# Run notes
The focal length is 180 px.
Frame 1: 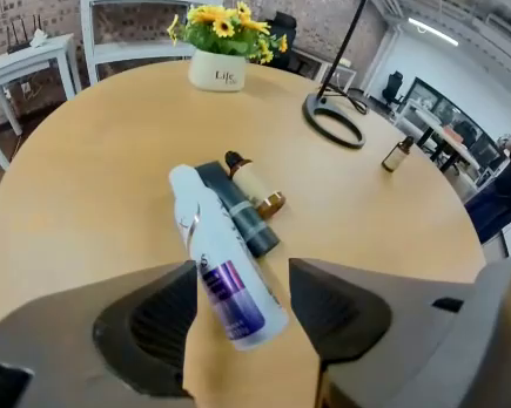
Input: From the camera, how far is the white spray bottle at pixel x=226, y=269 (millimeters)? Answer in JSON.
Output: {"result_mm": 104}
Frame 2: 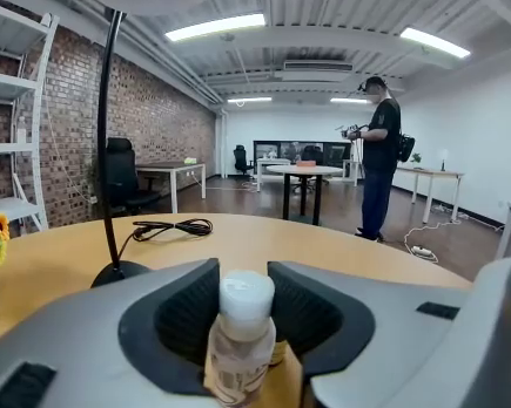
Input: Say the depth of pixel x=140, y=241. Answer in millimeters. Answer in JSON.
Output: {"result_mm": 361}
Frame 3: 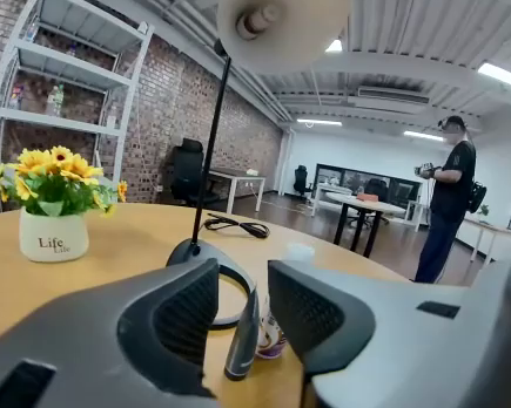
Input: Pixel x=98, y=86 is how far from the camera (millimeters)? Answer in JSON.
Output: {"result_mm": 1055}
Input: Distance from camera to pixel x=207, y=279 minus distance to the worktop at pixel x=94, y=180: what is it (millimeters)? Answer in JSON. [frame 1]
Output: {"result_mm": -37}
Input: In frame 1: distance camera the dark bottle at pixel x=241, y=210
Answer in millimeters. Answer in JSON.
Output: {"result_mm": 149}
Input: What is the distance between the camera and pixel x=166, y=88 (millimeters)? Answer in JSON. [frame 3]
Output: {"result_mm": 1841}
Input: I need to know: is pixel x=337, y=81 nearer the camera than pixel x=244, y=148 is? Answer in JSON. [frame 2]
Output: {"result": true}
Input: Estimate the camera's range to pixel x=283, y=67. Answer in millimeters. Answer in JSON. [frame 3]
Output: {"result_mm": 194}
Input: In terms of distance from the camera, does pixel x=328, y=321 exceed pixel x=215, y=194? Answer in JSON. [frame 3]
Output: {"result": false}
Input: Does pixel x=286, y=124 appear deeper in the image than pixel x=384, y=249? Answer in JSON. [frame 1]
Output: {"result": true}
